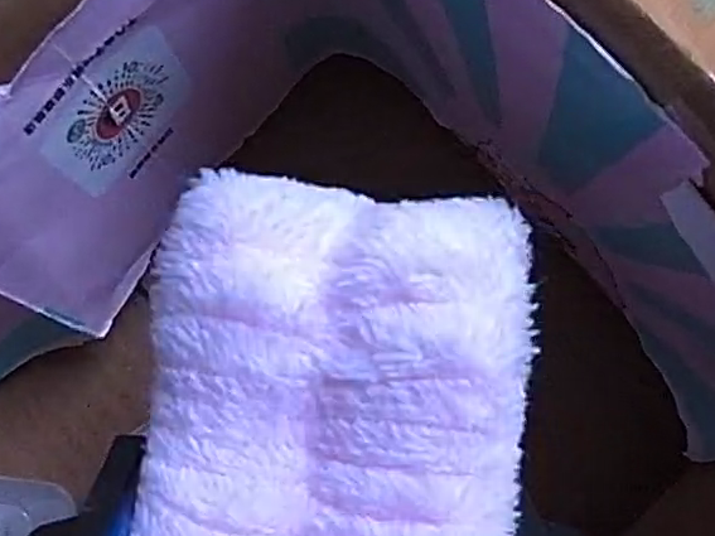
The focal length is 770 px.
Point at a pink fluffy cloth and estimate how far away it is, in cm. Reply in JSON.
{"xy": [325, 510], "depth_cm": 9.2}
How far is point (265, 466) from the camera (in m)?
0.10
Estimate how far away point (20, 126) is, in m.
0.12
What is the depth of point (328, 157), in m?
0.19
